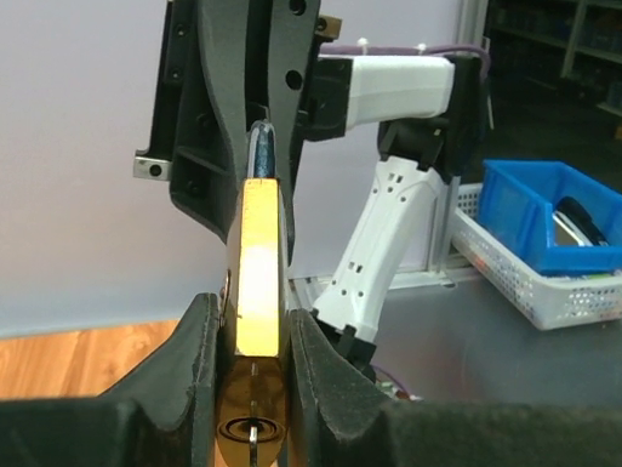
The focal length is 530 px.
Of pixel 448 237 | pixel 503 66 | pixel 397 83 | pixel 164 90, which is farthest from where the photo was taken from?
pixel 503 66

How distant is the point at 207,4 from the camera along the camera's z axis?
205 millimetres

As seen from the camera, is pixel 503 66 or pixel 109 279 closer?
pixel 109 279

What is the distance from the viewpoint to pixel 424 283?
2.934ft

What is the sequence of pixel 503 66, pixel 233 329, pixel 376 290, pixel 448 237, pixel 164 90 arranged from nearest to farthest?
pixel 233 329
pixel 164 90
pixel 376 290
pixel 448 237
pixel 503 66

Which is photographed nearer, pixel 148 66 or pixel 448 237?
pixel 148 66

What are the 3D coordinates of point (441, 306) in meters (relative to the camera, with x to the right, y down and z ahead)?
(0.203, 0.115, 0.840)

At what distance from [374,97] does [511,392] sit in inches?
17.60

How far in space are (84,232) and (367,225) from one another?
46.2 centimetres

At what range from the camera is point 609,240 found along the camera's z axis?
860 millimetres

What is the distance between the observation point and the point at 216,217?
0.21 m

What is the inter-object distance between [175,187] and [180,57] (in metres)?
0.06

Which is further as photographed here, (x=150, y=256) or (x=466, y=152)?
(x=150, y=256)

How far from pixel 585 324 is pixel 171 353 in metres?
0.82

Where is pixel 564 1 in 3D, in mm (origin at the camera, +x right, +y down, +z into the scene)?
(2116, -1947, 4630)

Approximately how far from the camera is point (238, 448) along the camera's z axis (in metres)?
0.12

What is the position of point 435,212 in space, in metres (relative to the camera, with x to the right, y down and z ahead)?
(0.203, -0.033, 0.886)

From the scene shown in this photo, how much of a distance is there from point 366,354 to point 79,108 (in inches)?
19.66

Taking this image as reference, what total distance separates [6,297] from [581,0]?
4.84 m

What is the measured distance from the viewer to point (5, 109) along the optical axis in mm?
672

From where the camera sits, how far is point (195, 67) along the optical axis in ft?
0.72

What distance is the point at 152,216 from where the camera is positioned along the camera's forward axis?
2.601 feet

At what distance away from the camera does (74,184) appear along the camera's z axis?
74.1cm
